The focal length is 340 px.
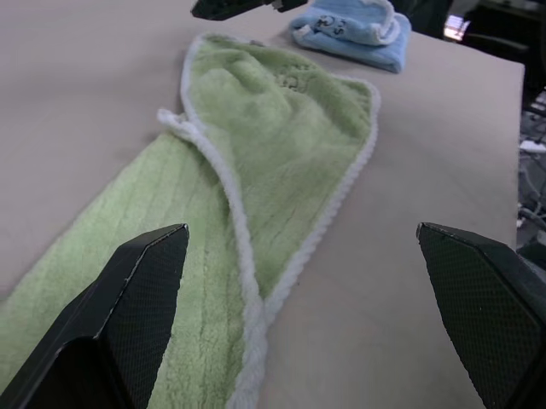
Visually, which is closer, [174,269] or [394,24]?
[174,269]

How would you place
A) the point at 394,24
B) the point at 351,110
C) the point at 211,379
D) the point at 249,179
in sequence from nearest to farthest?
the point at 211,379
the point at 249,179
the point at 351,110
the point at 394,24

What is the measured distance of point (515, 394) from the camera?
6.1 cm

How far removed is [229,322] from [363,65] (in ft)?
1.23

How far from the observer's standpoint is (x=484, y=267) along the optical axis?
0.07m

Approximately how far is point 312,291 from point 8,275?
0.14m

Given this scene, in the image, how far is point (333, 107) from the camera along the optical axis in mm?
307

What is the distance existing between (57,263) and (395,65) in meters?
0.41

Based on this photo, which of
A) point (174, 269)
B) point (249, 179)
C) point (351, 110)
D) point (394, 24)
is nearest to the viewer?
point (174, 269)

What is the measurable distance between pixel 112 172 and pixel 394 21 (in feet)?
1.33

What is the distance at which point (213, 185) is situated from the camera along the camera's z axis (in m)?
0.21

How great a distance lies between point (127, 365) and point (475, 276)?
0.245ft

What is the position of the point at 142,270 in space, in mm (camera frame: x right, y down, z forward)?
(-28, 14, 71)

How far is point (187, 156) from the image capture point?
22.6 centimetres

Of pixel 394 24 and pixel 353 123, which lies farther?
pixel 394 24

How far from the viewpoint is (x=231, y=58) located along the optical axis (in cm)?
33.7

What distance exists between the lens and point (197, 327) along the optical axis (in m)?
0.15

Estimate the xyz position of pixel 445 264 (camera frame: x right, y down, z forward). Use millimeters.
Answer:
(45, 16, 89)

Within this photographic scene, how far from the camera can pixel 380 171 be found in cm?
25.3

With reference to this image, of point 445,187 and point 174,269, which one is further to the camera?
point 445,187

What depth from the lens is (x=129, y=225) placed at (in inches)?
7.10

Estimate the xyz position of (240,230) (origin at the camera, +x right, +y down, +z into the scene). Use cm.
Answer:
(-1.8, 1.4, 18.6)

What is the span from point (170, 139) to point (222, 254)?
0.341ft
